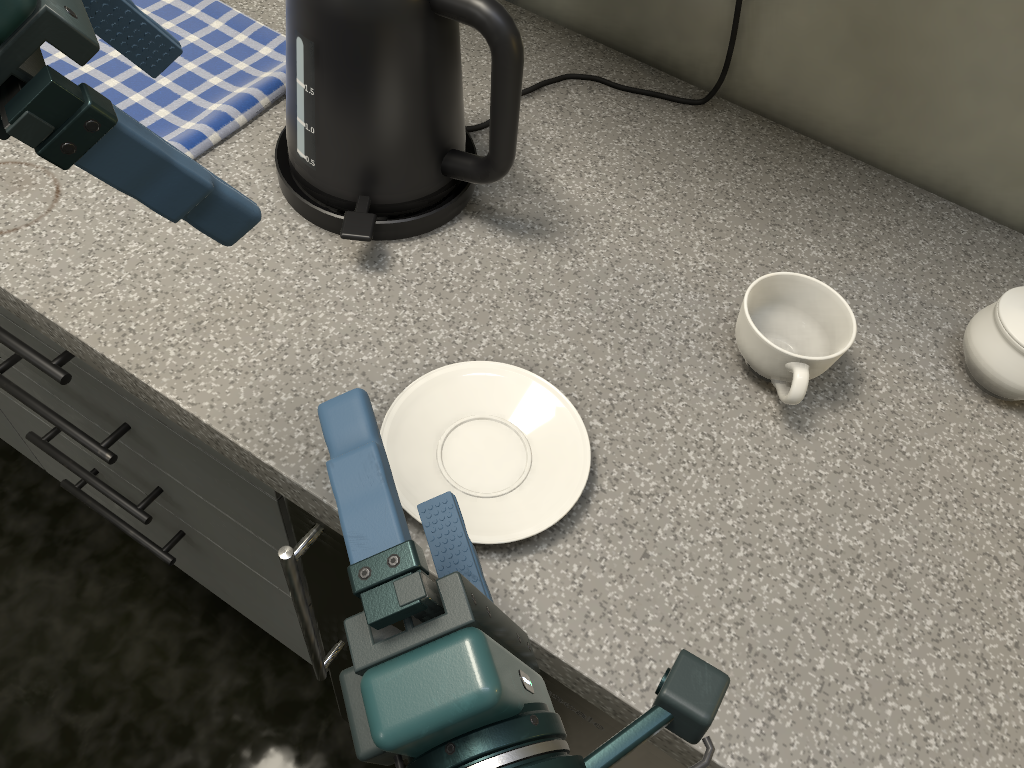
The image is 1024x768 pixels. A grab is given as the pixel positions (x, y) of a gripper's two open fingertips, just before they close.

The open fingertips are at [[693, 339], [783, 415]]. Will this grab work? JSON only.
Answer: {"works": false, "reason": "slips"}

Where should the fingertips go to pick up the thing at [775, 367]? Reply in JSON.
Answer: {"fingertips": [[721, 321], [808, 398]]}

